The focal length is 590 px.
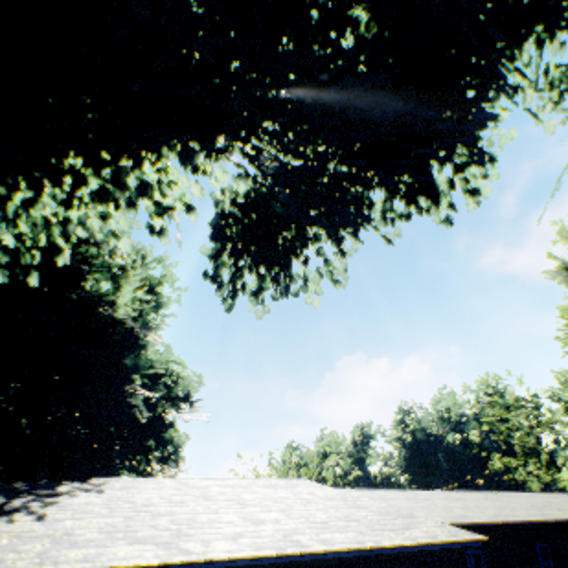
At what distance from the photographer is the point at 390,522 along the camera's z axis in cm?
1036

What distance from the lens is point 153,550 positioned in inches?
300

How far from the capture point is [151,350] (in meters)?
28.0

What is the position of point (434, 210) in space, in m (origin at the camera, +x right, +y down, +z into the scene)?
(2.77, -1.22, 11.16)

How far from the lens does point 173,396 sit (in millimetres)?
31110

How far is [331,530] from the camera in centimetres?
947

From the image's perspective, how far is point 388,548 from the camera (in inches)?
344

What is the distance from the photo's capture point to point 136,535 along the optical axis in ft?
27.4

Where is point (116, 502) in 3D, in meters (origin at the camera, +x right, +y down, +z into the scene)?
(-3.20, 4.21, 10.73)

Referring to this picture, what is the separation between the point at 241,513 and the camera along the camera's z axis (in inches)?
410

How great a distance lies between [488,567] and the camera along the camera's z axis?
20715 millimetres

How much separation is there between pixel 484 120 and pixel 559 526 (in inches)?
1005

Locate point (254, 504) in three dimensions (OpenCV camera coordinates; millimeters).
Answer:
(-605, 4534, 11377)

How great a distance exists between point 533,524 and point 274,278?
66.2ft
